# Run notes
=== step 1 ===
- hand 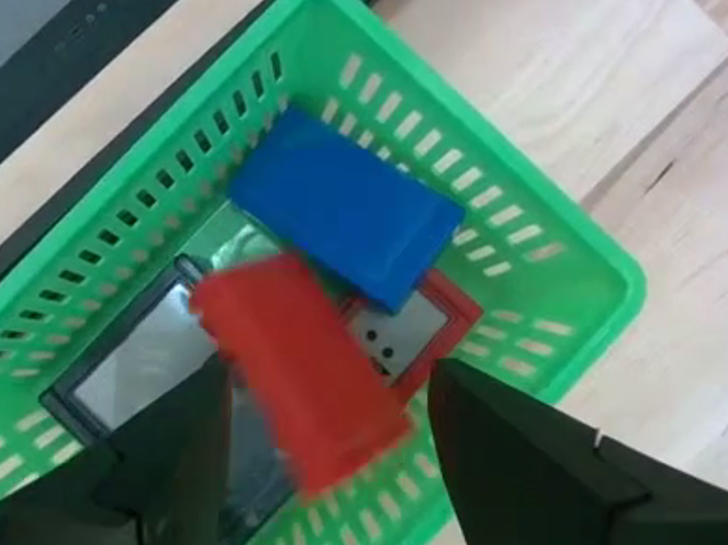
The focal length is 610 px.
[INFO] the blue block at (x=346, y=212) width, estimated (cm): 3.6
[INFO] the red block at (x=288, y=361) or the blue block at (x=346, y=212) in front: red block
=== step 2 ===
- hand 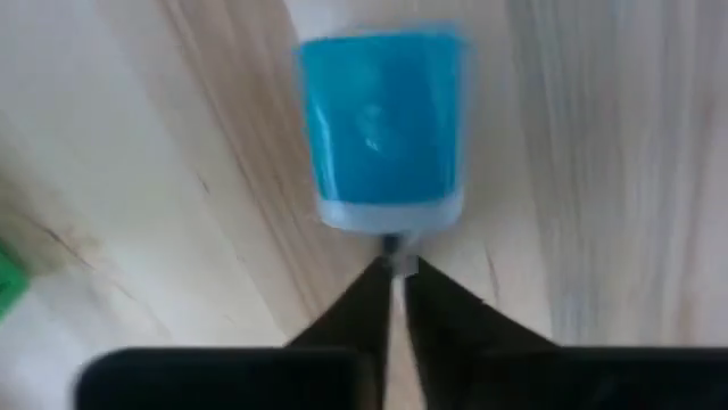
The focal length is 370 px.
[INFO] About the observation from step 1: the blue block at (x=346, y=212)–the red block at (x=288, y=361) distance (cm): 4.9
